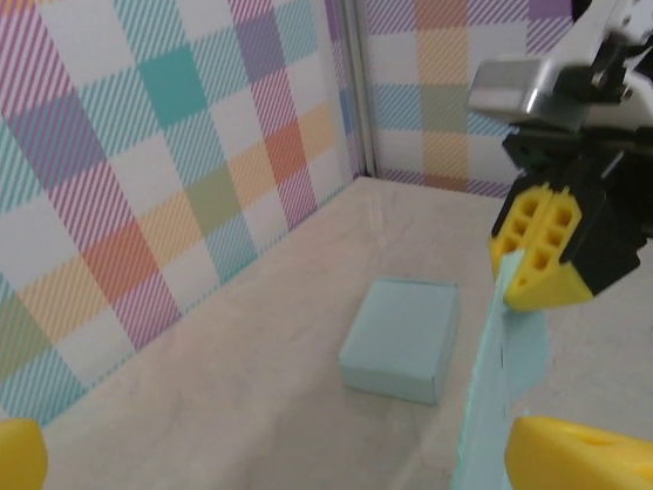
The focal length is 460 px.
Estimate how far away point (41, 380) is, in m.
0.586
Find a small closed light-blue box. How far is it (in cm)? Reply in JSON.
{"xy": [401, 338], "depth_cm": 50.5}
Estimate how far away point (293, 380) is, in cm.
54.9
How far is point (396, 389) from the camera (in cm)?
48.5
